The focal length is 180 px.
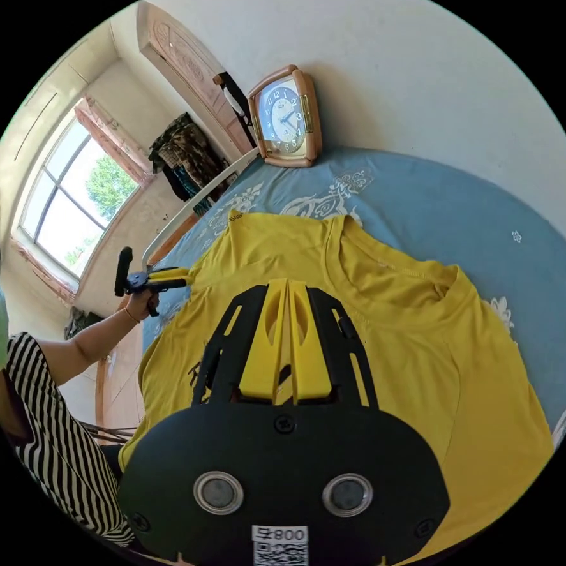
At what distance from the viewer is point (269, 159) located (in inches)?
27.11

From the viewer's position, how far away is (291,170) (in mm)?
585

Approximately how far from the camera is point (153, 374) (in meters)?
0.370

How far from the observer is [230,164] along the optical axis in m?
1.710

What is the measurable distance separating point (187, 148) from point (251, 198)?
1535 millimetres

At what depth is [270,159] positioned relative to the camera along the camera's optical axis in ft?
2.243

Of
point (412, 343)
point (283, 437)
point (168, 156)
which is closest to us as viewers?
point (283, 437)

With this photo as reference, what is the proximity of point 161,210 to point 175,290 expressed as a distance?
2572 millimetres

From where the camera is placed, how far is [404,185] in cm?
29.5

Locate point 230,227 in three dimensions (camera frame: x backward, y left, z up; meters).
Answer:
(-0.494, 0.153, 0.162)

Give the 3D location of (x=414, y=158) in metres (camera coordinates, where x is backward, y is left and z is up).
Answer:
(-0.319, -0.342, 0.329)

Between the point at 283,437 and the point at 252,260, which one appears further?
the point at 252,260

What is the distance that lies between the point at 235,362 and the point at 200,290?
0.408m

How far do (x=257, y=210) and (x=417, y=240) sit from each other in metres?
0.450

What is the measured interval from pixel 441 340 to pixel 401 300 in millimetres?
74

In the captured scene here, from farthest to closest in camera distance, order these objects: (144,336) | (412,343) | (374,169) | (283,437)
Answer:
1. (144,336)
2. (374,169)
3. (412,343)
4. (283,437)

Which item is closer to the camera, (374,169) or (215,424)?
(215,424)

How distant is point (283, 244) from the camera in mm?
374

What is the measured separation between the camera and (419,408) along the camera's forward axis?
13.0cm

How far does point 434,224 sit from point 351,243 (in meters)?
0.155

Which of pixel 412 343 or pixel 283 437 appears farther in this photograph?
pixel 412 343

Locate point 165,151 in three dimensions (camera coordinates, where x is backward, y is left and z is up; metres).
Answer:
(-1.310, 1.222, 1.366)

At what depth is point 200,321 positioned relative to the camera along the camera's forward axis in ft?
1.234
